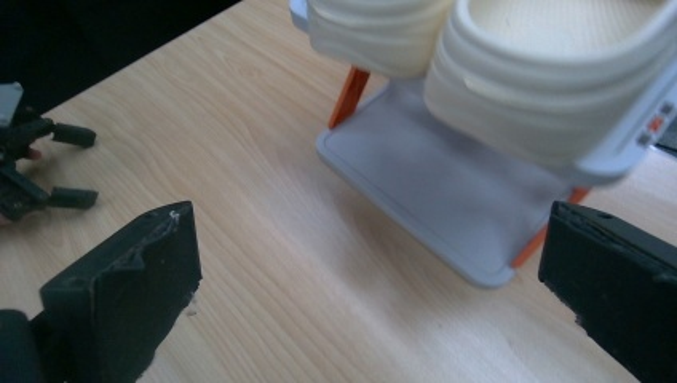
Q: distance from camera to the surface at (454, 340) in cm? Reply in plain English.
A: About 28.7 cm from the camera.
Q: Measure how far the point located at (545, 72) and the surface at (457, 353) are from each other. I need it in cm. Reply in plain English.
A: Somewhere around 22.3 cm.
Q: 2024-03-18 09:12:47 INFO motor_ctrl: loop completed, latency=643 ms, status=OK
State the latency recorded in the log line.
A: 643 ms
Q: So how far away from us is the surface at (131, 128) in this picture in cm? Reply in plain English.
A: Somewhere near 44.4 cm.
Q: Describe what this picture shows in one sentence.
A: Between dark gripper fingers, a wooden table holds a grey stand with orange legs and two cream ridged containers, with part of another black gripper at the left.
Q: Is the point located at (545, 72) less than 39 cm out from the lens? Answer yes or no.
A: yes
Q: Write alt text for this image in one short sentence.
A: A gripper's view of cream containers on a stand on a wooden table.
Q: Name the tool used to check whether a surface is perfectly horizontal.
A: A spirit level
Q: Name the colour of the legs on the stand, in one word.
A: Orange
